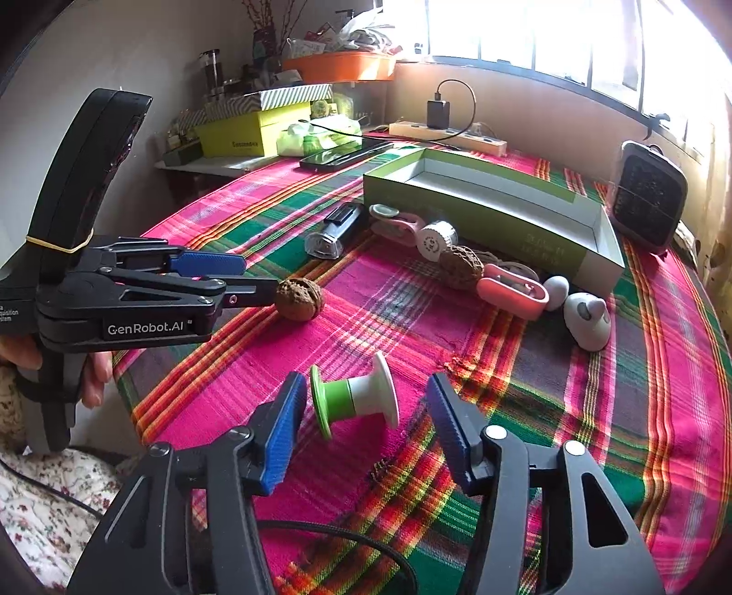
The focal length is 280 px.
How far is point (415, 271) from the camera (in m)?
0.20
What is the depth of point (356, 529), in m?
0.09
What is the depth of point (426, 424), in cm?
11.9
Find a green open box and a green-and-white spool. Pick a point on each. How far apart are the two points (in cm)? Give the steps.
Green open box: at (503, 229), depth: about 19.2 cm
Green-and-white spool: at (355, 396), depth: about 10.6 cm
Gap in the image plane: about 14.6 cm
Depth gap = 19.2 - 10.6 = 8.6 cm
Total distance = sqrt(gap in the image plane^2 + depth gap^2) = sqrt(14.6^2 + 8.6^2) = 16.9 cm
